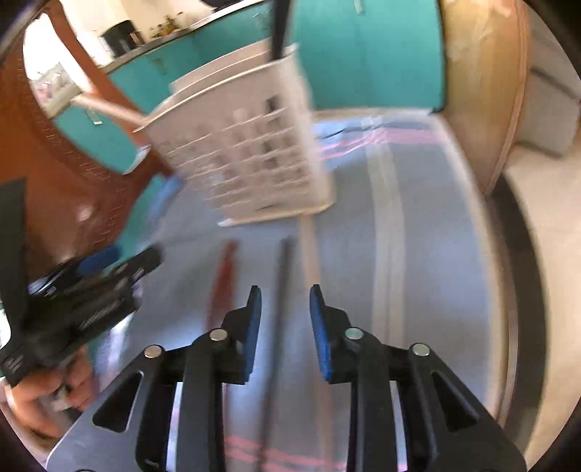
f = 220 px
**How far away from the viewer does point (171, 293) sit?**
Approximately 22.3 centimeters.

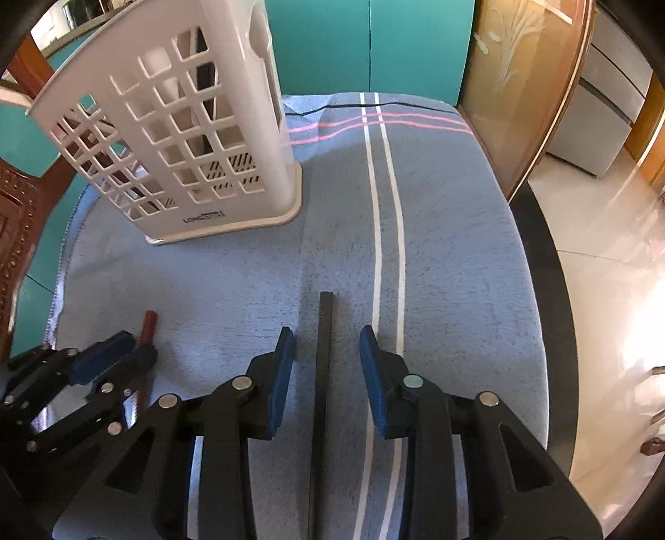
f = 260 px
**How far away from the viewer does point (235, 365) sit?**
Approximately 11.8 centimeters.

